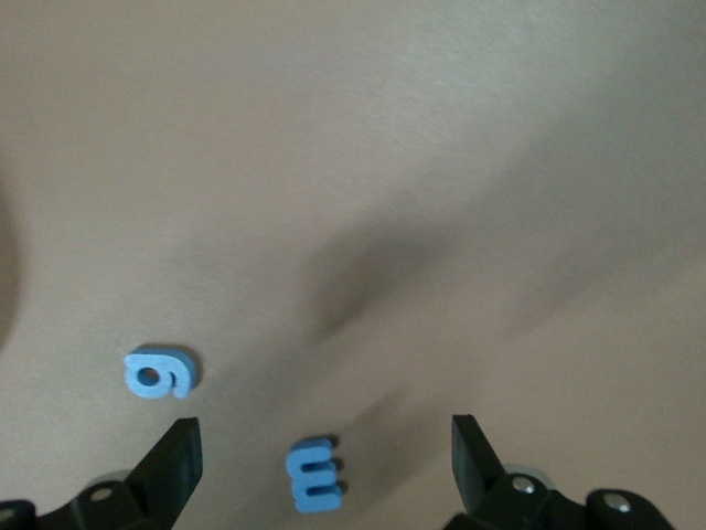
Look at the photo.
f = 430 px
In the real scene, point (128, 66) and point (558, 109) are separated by 19.7 cm, point to point.
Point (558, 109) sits 19.2 cm from the camera.
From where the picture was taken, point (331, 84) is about 19.3 cm away.
